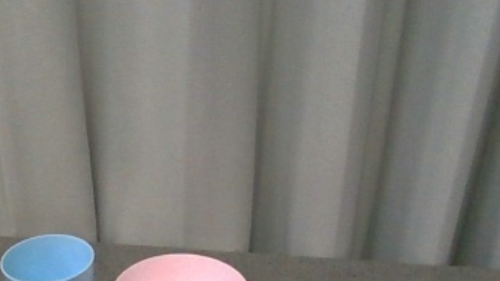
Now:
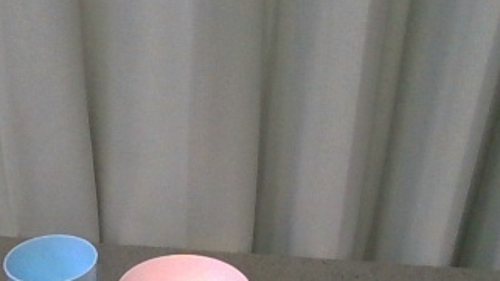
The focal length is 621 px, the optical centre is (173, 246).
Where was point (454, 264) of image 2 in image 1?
[451, 262]
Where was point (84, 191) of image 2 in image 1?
[81, 191]
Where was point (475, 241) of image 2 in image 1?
[473, 240]
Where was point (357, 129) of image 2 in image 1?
[354, 128]
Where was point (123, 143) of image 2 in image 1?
[120, 143]
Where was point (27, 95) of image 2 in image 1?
[23, 95]
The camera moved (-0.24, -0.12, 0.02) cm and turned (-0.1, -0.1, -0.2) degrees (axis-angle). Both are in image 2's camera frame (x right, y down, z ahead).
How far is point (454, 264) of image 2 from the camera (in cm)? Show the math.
Match in image 1: (451, 262)
Lens distortion: small
Without the rotation = (451, 262) rotated by (0.1, 0.1, 0.2) degrees = (452, 262)
Disparity in x = 452 - 454 = -2 px, too small to triangulate
Estimated depth: about 69.6 cm
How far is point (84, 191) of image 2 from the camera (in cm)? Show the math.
Match in image 1: (81, 191)
Lens distortion: small
Without the rotation = (81, 191) rotated by (0.1, 0.1, 0.2) degrees = (82, 190)
Disparity in x = 82 - 84 = -2 px, too small to triangulate
Estimated depth: about 67.1 cm
